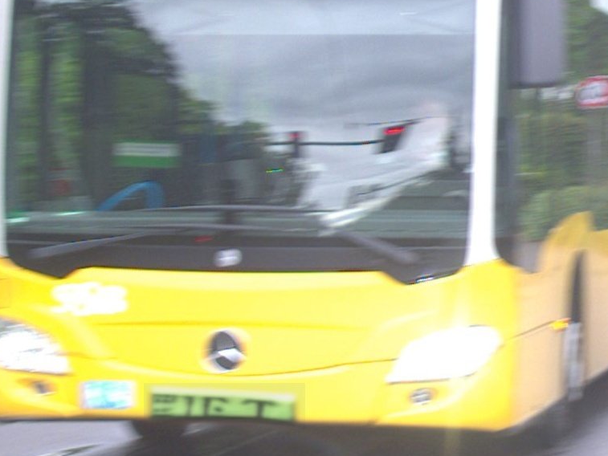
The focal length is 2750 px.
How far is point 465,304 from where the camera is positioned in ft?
40.4

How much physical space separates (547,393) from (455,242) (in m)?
1.09

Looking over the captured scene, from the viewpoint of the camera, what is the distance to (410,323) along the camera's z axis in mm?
12305

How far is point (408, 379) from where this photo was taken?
40.6 ft

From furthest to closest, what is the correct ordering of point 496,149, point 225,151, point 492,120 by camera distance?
point 225,151, point 496,149, point 492,120

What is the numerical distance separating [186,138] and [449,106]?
67.1 inches

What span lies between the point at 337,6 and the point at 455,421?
1977 millimetres

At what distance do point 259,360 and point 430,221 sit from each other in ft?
3.26

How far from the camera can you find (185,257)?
490 inches

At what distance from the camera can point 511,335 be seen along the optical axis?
1241cm

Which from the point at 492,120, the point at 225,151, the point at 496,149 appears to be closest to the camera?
the point at 492,120

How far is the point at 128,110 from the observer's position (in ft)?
47.5

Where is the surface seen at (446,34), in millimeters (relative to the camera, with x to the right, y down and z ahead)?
(736, -992, 14203)

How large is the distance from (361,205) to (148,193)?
77.9 inches

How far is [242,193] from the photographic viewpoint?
12.8 m

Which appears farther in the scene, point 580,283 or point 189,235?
point 580,283

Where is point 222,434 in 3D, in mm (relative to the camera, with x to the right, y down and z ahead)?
(-367, 927, 12462)

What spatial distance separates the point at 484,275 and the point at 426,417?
0.68 meters

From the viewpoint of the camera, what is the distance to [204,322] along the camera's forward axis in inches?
492

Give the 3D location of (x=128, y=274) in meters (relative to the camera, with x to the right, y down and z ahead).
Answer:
(-0.79, 0.21, 12.58)

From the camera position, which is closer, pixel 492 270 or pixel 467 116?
pixel 492 270

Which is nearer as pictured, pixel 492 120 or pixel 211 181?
pixel 492 120

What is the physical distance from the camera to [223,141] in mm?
14354
